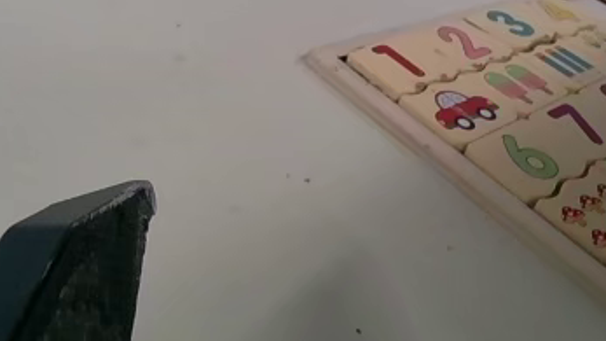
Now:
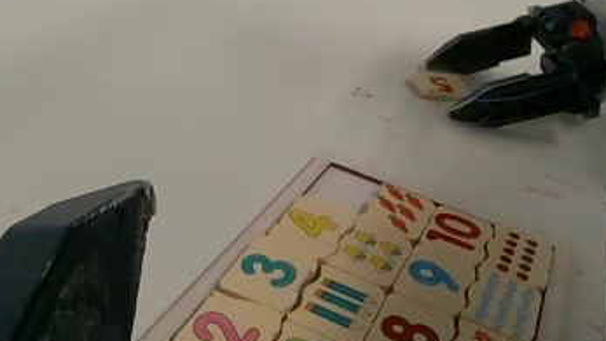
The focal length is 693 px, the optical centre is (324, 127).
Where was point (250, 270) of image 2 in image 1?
[494, 18]
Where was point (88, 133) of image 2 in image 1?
out of view
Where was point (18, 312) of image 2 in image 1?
on the gripper
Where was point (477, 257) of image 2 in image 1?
out of view
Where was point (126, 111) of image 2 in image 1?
out of view
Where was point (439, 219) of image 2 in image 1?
out of view
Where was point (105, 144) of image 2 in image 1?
out of view
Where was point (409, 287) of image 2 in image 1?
out of view
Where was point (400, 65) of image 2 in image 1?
out of view
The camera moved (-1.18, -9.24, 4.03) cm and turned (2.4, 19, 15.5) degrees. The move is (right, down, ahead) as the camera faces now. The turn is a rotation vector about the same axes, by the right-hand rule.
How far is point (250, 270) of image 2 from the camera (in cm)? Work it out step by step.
Match in image 1: (494, 18)
Lens distortion: small
Corrected for the turn = (494, 18) rotated by (-2.4, -19, -15.5) degrees = (233, 40)
Parallax in y = 40 - 270 = -230 px
Pixels from centre = 40 - 127 = -87 px
Depth = (focal length × move down - pixels from centre × move ahead) / parallax = (693 × (-9.24) - (-87) × 4.03) / (-230) = (-6403.32 - (-350.61)) / (-230) = -6052.71 / (-230) = 26.3 cm
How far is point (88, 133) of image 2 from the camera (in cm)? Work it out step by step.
Match in image 1: out of view, so can't triangulate
Depth ≈ 32.8 cm
